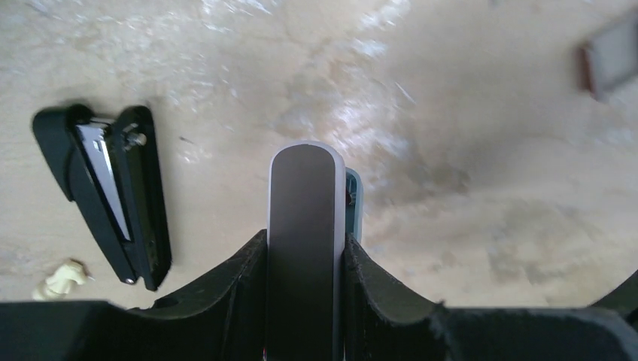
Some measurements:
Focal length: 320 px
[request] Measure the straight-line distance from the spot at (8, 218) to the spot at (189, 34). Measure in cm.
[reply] 22.0 centimetres.
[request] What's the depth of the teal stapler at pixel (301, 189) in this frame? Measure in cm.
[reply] 11.9 centimetres.
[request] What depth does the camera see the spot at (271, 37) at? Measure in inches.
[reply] 7.7 inches.
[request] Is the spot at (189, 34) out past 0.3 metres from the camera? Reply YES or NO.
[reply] NO.
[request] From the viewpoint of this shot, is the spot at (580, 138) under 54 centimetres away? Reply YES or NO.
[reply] YES.
